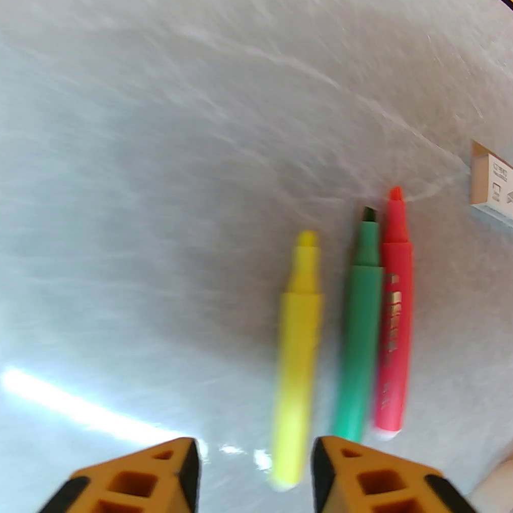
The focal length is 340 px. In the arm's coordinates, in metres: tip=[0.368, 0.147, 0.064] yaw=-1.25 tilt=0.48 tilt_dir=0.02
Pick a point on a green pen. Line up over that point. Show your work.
Green pen: pixel (358, 328)
Where the gripper would land: (234, 381)
Gap right in the image ~ 0.052 m
Gap up in the image ~ 0.024 m
Image right, in the arm's axes = (cos(yaw), sin(yaw)) = (cos(-1.25), sin(-1.25)) = (0.315, -0.949)
Image up, in the arm's axes = (-sin(yaw), cos(yaw)) = (0.949, 0.315)
Move = gap right * image right + gap up * image up = 0.052 * (0.315, -0.949) + 0.024 * (0.949, 0.315) = (0.039, -0.042) m
Target = tip + move = (0.368, 0.147) + (0.039, -0.042) = (0.407, 0.105) m
Distance to move = sqrt(0.039**2 + (-0.042)**2) = 0.057 m
Lined up already (within 0.02 m)? 0.057 >= 0.02, so no
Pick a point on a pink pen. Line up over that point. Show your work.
Pink pen: pixel (394, 318)
Where the gripper would land: (234, 381)
Gap right in the image ~ 0.070 m
Gap up in the image ~ 0.027 m
Image right, in the arm's axes = (cos(yaw), sin(yaw)) = (cos(-1.25), sin(-1.25)) = (0.315, -0.949)
Image up, in the arm's axes = (-sin(yaw), cos(yaw)) = (0.949, 0.315)
Move = gap right * image right + gap up * image up = 0.070 * (0.315, -0.949) + 0.027 * (0.949, 0.315) = (0.048, -0.058) m
Target = tip + move = (0.368, 0.147) + (0.048, -0.058) = (0.416, 0.089) m
Distance to move = sqrt(0.048**2 + (-0.058)**2) = 0.075 m
Lined up already (within 0.02 m)? 0.075 >= 0.02, so no
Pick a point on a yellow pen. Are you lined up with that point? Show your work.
Yellow pen: pixel (298, 348)
Where the gripper would land: (234, 381)
Gap right in the image ~ 0.025 m
Gap up in the image ~ 0.017 m
Image right, in the arm's axes = (cos(yaw), sin(yaw)) = (cos(-1.25), sin(-1.25)) = (0.315, -0.949)
Image up, in the arm's axes = (-sin(yaw), cos(yaw)) = (0.949, 0.315)
Move = gap right * image right + gap up * image up = 0.025 * (0.315, -0.949) + 0.017 * (0.949, 0.315) = (0.024, -0.018) m
Target = tip + move = (0.368, 0.147) + (0.024, -0.018) = (0.392, 0.129) m
Distance to move = sqrt(0.024**2 + (-0.018)**2) = 0.030 m
Lined up (within 0.02 m)? 0.030 >= 0.02, so no
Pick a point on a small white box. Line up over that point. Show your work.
Small white box: pixel (503, 197)
Where the gripper would land: (234, 381)
Gap right in the image ~ 0.147 m
Gap up in the image ~ 0.088 m
Image right, in the arm's axes = (cos(yaw), sin(yaw)) = (cos(-1.25), sin(-1.25)) = (0.315, -0.949)
Image up, in the arm's axes = (-sin(yaw), cos(yaw)) = (0.949, 0.315)
Move = gap right * image right + gap up * image up = 0.147 * (0.315, -0.949) + 0.088 * (0.949, 0.315) = (0.130, -0.112) m
Target = tip + move = (0.368, 0.147) + (0.130, -0.112) = (0.498, 0.035) m
Distance to move = sqrt(0.130**2 + (-0.112)**2) = 0.172 m
Lined up already (within 0.02 m)? 0.172 >= 0.02, so no
